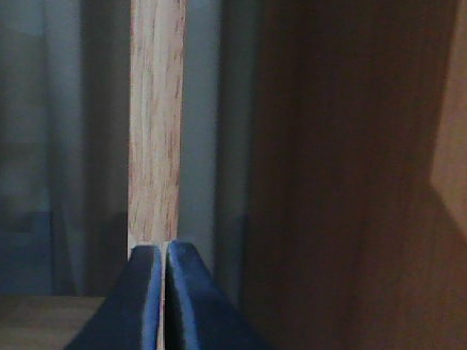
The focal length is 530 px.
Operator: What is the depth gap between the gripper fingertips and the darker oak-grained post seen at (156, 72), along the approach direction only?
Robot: The darker oak-grained post seen at (156, 72) is 0.078m ahead.
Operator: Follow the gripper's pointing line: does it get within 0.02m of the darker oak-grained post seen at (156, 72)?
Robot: nope
